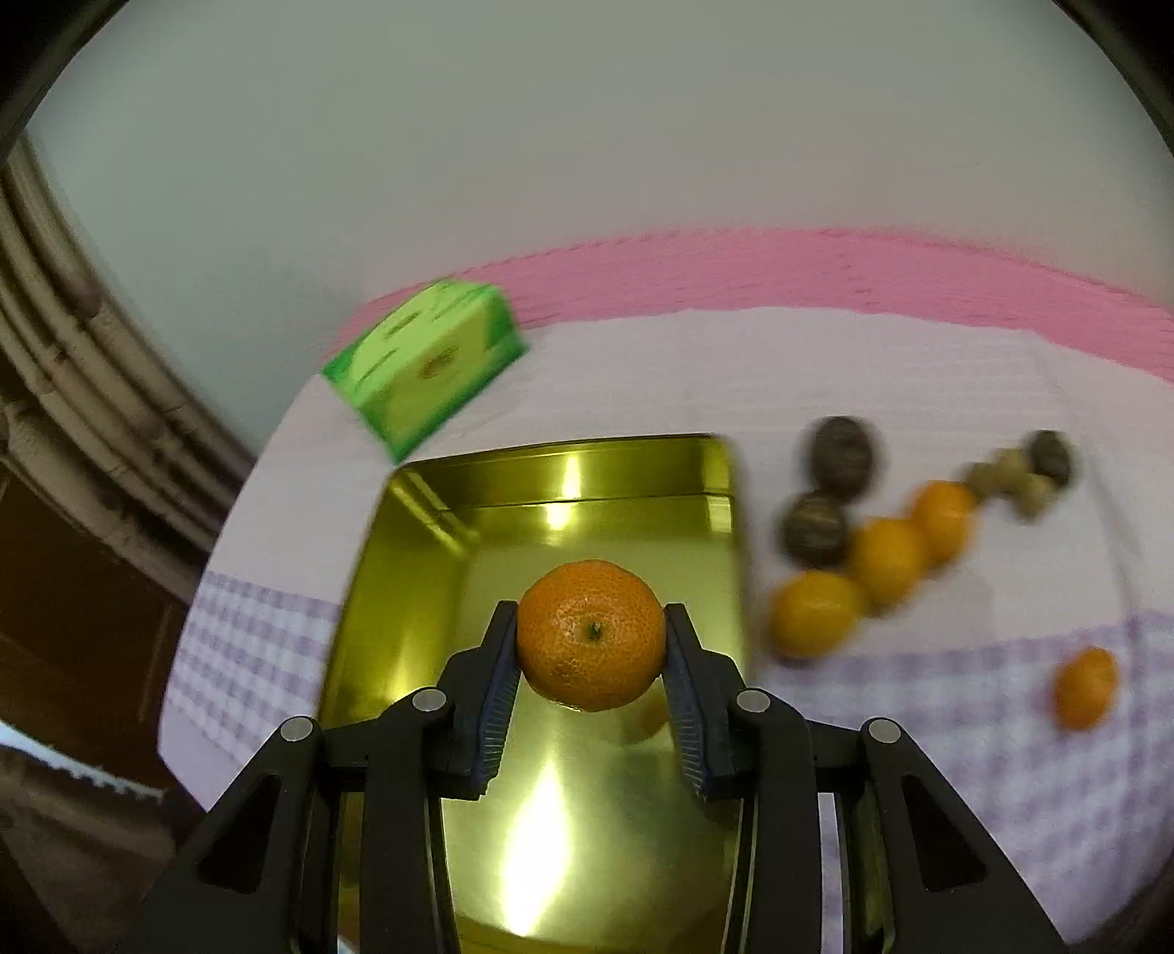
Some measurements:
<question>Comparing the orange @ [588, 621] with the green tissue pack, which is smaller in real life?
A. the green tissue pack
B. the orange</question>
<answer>B</answer>
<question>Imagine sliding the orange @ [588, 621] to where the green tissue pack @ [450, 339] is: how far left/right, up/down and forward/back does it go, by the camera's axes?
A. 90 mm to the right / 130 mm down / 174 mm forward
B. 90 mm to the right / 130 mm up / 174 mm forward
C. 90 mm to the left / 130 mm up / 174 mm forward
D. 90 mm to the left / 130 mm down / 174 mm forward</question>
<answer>C</answer>
